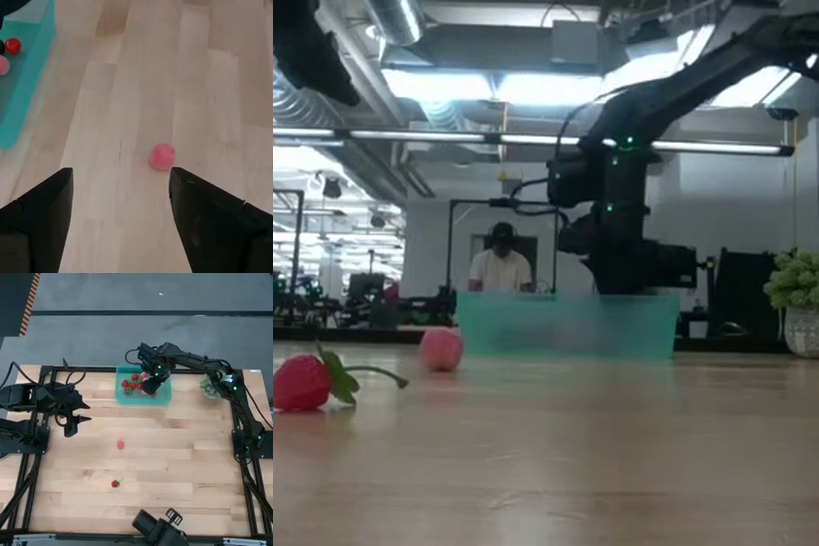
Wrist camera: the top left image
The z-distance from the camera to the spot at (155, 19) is 18.5 in.
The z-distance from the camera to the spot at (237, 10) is 19.6 in.
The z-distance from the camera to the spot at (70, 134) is 14.2 in.
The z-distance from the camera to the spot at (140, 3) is 19.1 in.
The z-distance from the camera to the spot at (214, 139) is 15.0 in.
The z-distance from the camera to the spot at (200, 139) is 14.9 in.
